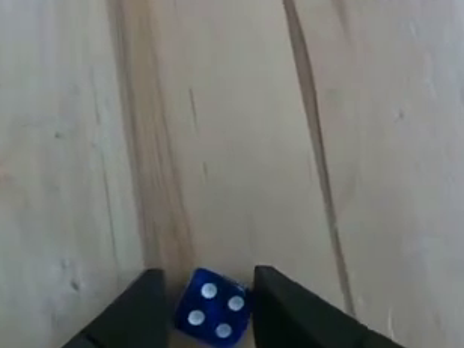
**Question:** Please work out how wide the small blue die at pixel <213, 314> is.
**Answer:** Approximately 14 millimetres.

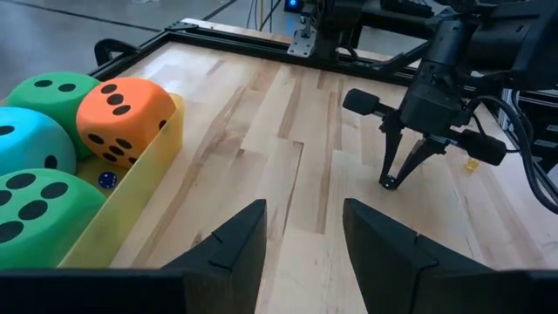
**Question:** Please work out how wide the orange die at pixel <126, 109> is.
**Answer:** Approximately 86 millimetres.

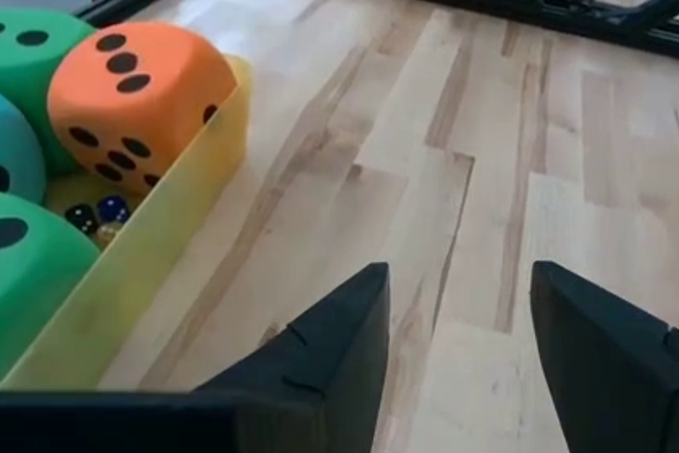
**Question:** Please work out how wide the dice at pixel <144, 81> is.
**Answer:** Approximately 87 millimetres.

